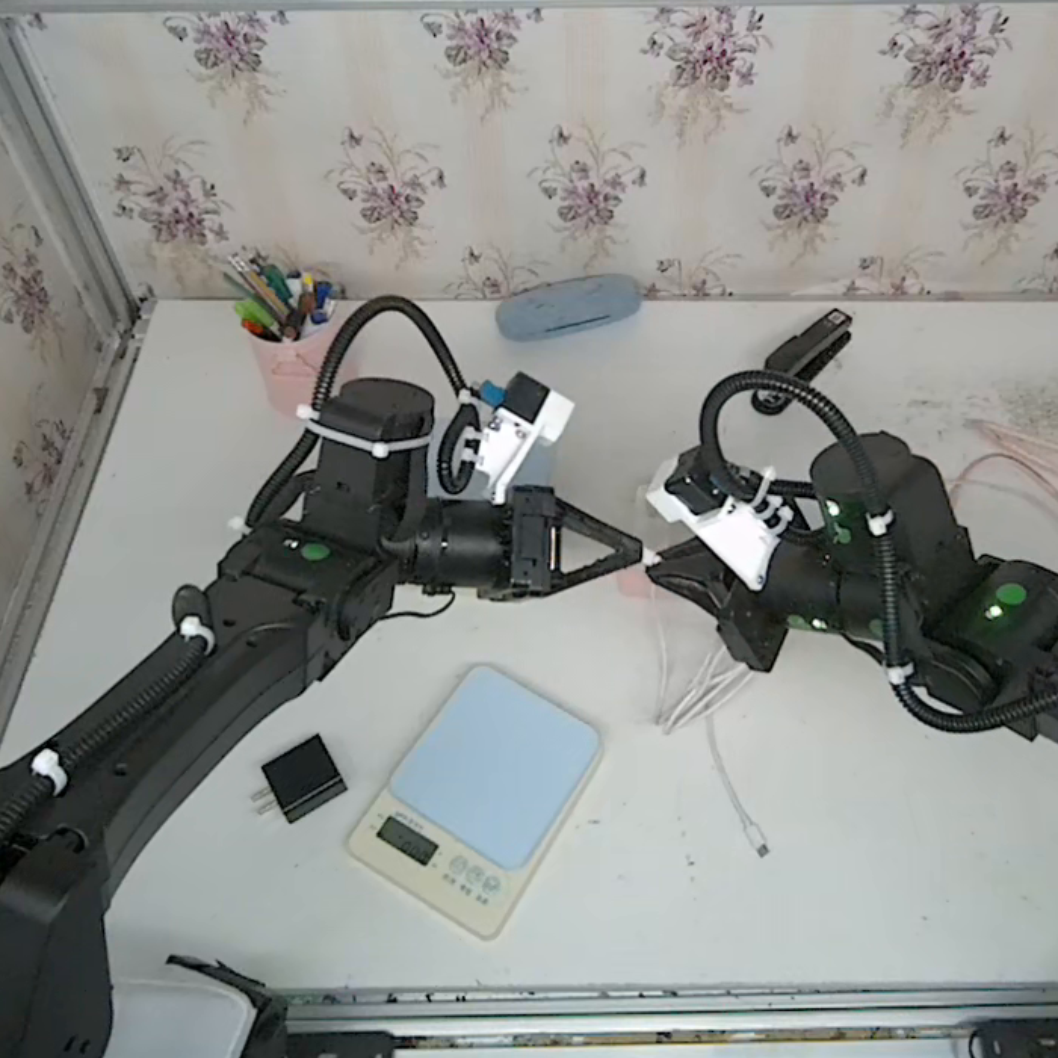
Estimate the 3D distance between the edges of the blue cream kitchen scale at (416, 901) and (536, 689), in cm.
17.8
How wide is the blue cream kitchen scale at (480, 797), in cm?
13.6
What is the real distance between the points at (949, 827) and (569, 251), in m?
0.684
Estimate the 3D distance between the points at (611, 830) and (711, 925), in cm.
10.1
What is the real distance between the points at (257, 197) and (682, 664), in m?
0.652
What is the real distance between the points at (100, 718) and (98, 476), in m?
0.650
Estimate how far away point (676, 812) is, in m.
0.866
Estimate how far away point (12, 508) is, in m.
1.061
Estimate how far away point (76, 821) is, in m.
0.436
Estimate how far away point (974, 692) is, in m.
0.563
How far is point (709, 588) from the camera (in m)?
0.688
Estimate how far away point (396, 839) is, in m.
0.837
